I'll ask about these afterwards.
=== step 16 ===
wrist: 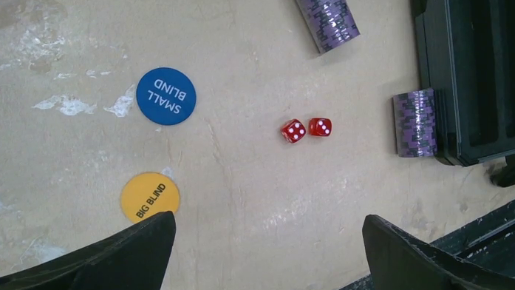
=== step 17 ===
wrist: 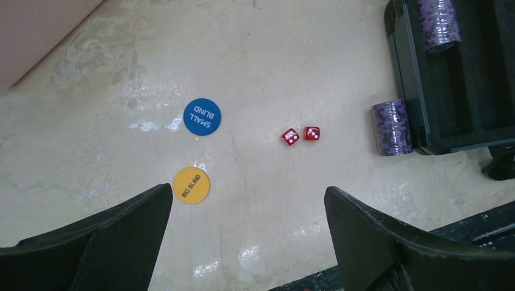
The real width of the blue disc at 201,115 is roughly 49 mm.
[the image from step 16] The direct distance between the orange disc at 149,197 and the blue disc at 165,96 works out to 88 mm.
